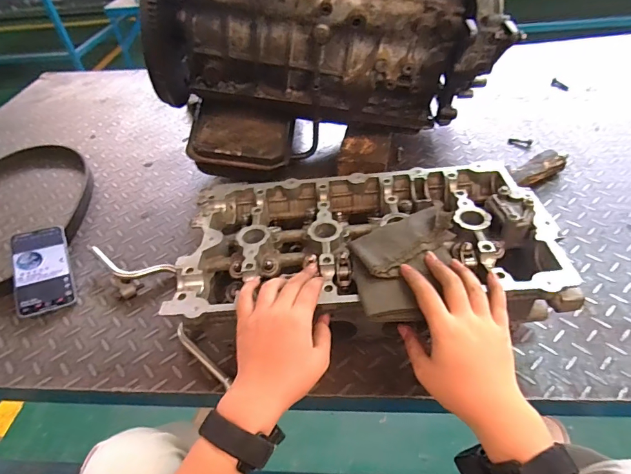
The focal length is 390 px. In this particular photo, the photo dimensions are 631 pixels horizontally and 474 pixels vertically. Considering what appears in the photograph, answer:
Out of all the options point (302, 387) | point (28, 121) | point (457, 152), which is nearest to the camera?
point (302, 387)

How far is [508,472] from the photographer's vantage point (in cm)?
31.3

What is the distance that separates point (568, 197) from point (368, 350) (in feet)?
1.50

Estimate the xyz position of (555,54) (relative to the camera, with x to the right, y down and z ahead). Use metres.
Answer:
(0.602, -0.458, 0.990)

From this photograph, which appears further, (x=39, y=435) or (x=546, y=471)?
(x=39, y=435)

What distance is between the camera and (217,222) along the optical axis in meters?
0.56

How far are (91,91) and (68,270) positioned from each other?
0.68 m

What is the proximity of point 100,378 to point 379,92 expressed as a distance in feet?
2.07

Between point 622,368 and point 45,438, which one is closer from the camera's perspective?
point 622,368

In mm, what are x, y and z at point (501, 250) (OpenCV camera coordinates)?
(222, 16, 470)

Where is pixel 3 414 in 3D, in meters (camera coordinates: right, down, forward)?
(-0.891, 0.508, 1.125)

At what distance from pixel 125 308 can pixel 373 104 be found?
1.789 ft

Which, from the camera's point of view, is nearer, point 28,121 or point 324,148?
point 324,148

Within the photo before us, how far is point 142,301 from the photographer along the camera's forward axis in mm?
599

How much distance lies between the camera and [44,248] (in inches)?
24.84

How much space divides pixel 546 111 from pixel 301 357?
0.80 metres

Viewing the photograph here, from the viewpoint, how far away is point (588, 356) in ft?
1.58

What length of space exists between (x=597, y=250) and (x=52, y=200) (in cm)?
96.3

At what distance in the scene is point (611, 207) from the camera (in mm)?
647

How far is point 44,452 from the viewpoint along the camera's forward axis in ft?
3.50

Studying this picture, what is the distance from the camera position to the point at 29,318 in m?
0.57

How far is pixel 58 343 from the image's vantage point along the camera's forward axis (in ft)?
1.80

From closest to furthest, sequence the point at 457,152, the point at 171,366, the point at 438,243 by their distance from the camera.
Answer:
the point at 438,243
the point at 171,366
the point at 457,152
